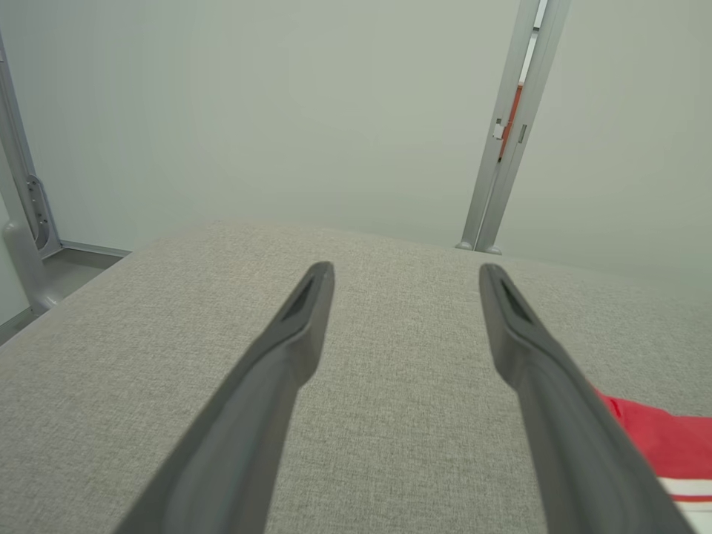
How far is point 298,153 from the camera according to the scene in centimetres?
75.4

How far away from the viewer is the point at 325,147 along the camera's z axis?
2.419 ft

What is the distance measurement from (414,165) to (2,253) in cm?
75.4

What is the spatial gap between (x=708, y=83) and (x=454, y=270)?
0.618 m

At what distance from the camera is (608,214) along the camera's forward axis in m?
0.691

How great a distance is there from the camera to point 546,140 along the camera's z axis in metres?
0.649

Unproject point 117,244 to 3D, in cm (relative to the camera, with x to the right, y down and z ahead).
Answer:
(-58.3, -5.8, 94.4)

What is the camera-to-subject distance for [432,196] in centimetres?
74.7

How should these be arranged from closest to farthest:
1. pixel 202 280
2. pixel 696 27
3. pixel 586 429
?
1. pixel 586 429
2. pixel 202 280
3. pixel 696 27

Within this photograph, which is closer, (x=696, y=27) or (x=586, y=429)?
(x=586, y=429)

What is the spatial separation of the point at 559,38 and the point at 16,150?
1.143m

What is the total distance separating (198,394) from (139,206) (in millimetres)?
772

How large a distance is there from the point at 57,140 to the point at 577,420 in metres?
1.077

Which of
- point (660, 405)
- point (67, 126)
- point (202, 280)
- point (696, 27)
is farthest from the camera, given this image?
point (67, 126)

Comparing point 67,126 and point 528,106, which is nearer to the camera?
point 528,106

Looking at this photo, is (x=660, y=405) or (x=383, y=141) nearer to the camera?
(x=660, y=405)

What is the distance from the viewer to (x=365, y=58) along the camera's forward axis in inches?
25.29

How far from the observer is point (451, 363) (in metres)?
0.284

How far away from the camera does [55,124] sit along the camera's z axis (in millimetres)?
810

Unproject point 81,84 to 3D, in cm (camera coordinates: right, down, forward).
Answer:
(-55.4, -36.9, 75.7)

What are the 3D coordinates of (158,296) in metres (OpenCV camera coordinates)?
(-0.177, 0.026, 0.346)

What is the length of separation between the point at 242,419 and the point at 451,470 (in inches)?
7.73

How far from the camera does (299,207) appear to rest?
812 millimetres
